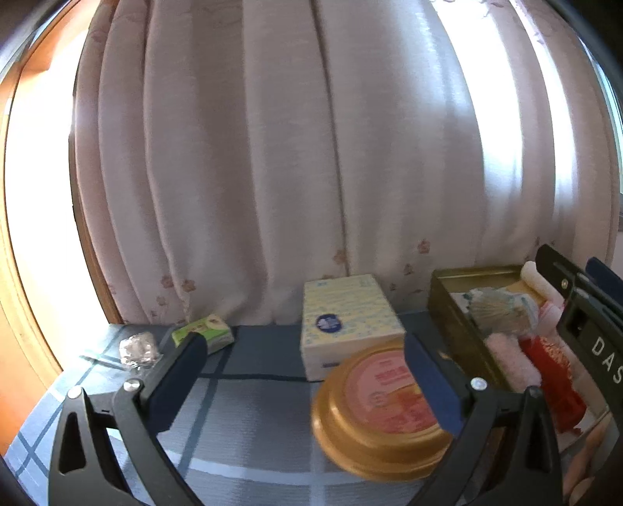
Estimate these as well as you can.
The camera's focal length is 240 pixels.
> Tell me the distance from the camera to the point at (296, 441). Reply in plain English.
The z-distance from the camera to the point at (296, 441) is 0.151 m.
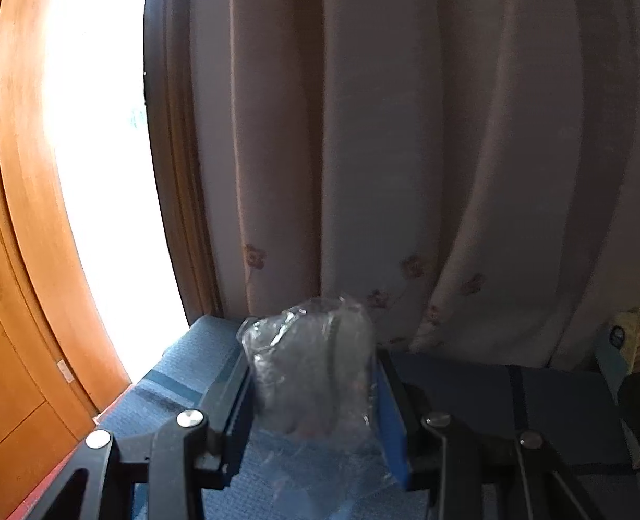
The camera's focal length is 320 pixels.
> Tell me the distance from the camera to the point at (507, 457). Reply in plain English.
The z-distance from the camera to the point at (507, 457) is 0.060 m.
